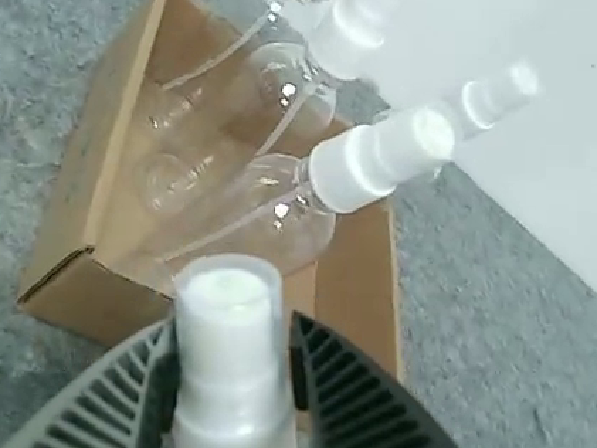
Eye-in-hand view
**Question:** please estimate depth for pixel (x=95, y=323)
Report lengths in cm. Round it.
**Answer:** Around 26 cm.

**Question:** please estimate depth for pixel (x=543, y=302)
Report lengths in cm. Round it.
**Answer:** Around 62 cm.

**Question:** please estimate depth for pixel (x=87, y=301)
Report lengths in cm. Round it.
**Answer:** Around 24 cm.

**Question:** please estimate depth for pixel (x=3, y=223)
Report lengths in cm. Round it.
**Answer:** Around 27 cm.

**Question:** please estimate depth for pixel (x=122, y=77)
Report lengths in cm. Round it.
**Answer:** Around 29 cm.

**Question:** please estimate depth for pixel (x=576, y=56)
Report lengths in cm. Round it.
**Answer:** Around 53 cm.

